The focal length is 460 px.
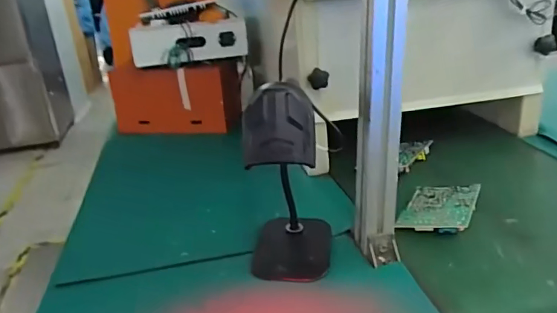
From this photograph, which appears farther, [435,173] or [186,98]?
[186,98]

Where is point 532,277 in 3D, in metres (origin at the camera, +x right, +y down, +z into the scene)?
(0.301, 0.143, 0.550)

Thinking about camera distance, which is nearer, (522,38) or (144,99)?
(522,38)

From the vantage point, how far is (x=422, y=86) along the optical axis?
0.962 m

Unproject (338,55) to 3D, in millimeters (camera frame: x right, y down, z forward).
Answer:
(101, -170, 784)

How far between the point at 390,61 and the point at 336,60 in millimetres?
266

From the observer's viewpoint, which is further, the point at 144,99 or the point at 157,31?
the point at 144,99

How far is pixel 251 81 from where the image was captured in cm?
123.6

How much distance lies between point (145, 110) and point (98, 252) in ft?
1.768

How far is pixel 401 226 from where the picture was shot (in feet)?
2.176

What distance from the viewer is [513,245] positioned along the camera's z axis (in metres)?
0.618

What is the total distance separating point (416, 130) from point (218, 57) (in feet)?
1.564

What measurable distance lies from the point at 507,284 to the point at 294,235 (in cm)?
27.3

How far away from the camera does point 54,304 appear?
0.557 meters

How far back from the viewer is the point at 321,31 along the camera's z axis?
0.767 meters

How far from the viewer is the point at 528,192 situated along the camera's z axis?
0.723m

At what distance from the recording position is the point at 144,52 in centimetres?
102.3

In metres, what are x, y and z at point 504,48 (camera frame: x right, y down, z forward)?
(0.434, -0.207, 0.893)

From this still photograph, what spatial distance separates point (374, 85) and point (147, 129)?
0.732 meters

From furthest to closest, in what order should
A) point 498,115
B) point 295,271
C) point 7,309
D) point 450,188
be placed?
point 7,309 > point 498,115 > point 450,188 > point 295,271

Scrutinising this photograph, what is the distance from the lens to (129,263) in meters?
0.657

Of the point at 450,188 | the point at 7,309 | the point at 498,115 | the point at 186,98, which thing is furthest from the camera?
the point at 7,309

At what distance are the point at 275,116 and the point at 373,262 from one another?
0.257 metres
